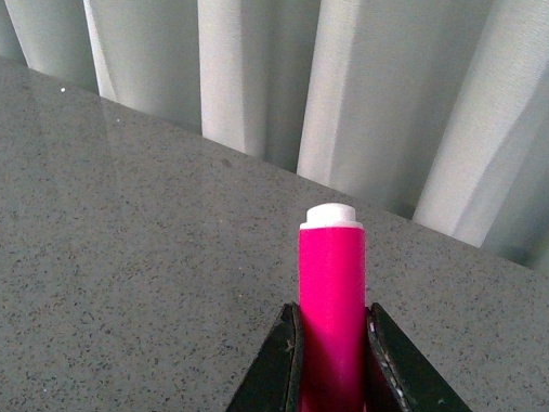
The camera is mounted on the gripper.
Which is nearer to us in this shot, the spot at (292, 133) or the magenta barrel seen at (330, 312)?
the magenta barrel seen at (330, 312)
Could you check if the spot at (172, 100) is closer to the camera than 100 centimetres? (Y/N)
Y
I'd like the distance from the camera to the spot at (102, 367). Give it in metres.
0.258 metres
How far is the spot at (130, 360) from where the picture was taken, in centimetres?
26.2 centimetres
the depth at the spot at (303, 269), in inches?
3.6 inches
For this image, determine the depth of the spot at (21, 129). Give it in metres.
0.459 metres
